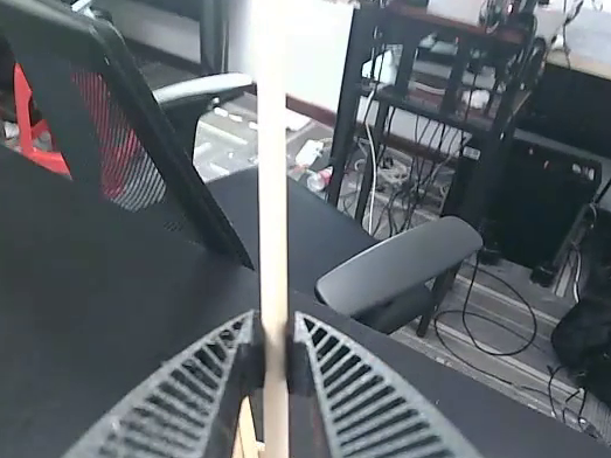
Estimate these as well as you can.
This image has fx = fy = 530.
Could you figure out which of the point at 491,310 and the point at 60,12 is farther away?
point at 491,310
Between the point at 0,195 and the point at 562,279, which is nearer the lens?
point at 0,195
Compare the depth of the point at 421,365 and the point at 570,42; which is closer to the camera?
point at 421,365
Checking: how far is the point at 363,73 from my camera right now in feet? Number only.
4.1
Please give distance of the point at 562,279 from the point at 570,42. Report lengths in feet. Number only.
2.3
